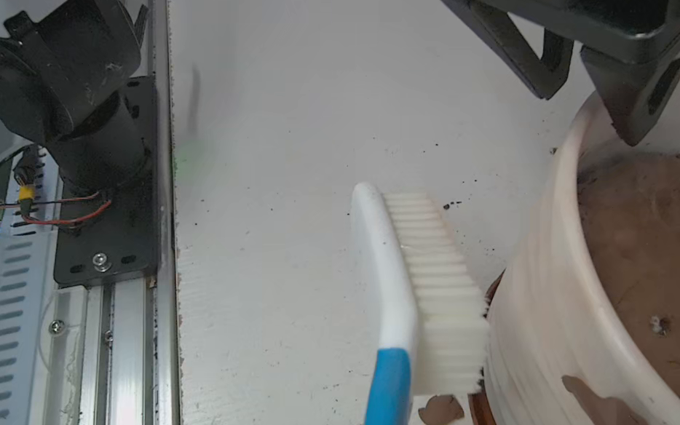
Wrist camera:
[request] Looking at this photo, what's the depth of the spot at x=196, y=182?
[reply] The spot at x=196, y=182 sits about 0.386 meters away.
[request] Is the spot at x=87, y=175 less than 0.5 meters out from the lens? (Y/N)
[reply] Y
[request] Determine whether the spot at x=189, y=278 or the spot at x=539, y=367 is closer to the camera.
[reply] Closer: the spot at x=539, y=367
